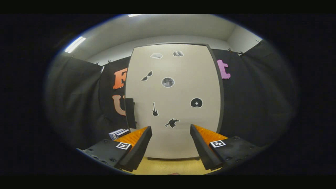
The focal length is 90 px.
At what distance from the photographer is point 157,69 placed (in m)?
0.33

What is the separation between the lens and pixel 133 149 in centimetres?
8.0

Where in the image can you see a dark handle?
[130, 112]

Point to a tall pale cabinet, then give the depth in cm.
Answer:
(173,99), 31.4 cm

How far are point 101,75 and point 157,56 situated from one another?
145.6 cm

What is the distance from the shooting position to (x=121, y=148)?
0.231 feet

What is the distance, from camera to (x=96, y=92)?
104.4 centimetres

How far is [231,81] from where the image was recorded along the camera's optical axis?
79.1 cm

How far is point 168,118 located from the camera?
0.31 m

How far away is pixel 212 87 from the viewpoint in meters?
0.31

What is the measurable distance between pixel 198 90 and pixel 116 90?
115.4cm

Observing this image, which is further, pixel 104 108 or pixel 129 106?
pixel 104 108

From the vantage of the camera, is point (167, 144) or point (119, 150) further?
point (167, 144)

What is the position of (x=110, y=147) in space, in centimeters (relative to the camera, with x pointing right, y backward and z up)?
(-6.9, -6.6, -6.7)

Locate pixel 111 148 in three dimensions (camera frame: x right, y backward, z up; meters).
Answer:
(-0.068, -0.065, -0.067)

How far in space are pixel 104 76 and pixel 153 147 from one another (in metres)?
1.50

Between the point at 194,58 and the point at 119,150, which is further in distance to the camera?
the point at 194,58

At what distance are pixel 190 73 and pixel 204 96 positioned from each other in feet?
0.39

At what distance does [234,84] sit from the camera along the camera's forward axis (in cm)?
78.3
